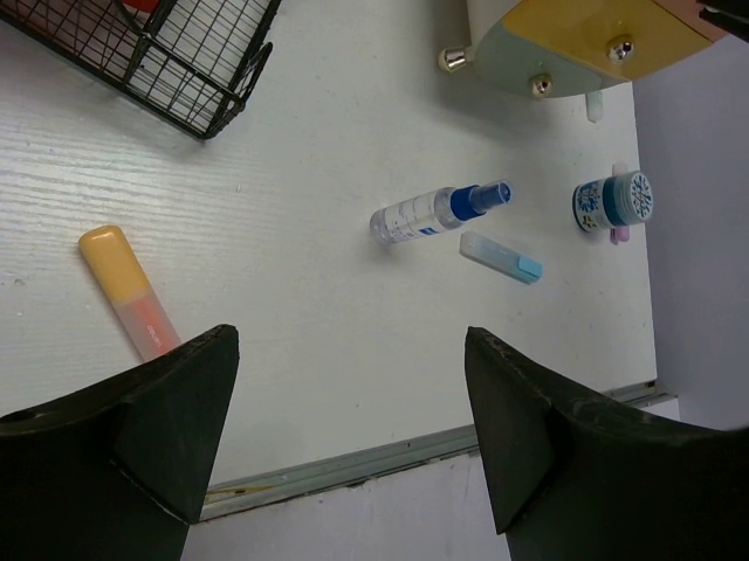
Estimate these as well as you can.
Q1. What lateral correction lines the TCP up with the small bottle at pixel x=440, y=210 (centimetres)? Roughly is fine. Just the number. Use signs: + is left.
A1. -6

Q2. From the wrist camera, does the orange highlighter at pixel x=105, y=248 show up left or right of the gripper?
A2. left

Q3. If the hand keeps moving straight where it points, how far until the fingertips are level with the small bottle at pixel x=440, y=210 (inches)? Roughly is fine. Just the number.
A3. 7

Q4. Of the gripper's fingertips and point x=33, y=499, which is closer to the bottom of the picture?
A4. point x=33, y=499

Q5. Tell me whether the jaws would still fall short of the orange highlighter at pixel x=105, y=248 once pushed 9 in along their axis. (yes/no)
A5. no

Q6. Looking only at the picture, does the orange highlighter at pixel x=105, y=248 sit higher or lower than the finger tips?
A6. higher

